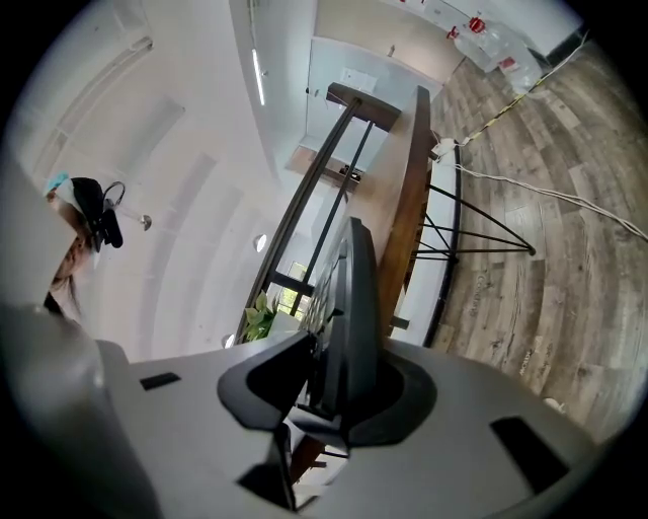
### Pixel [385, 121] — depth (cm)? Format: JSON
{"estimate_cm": 103.1}

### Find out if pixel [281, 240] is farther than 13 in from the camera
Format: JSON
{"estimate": true}

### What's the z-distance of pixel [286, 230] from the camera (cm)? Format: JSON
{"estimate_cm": 78.3}

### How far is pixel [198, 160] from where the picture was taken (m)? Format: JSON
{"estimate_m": 1.721}

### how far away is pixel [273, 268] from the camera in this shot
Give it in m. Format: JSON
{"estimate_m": 0.759}

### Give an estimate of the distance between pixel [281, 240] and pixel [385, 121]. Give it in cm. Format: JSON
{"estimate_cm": 135.4}

